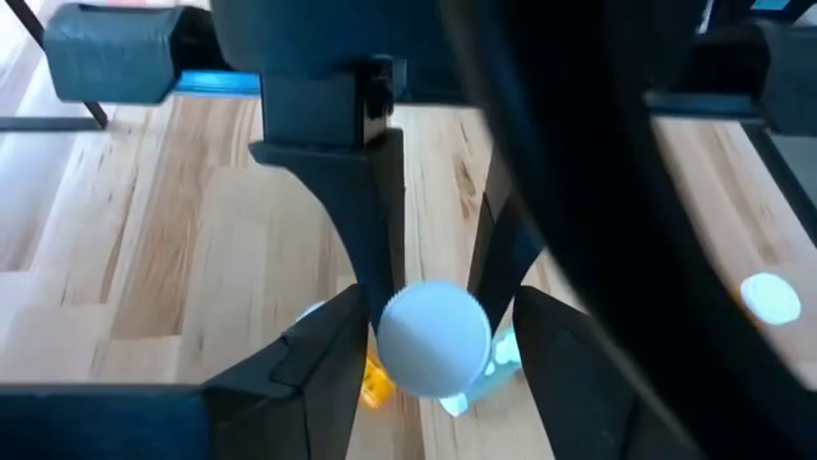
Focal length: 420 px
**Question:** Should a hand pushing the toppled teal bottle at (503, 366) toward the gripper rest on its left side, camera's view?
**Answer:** no

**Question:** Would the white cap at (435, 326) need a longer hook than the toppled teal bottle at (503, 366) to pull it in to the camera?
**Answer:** no

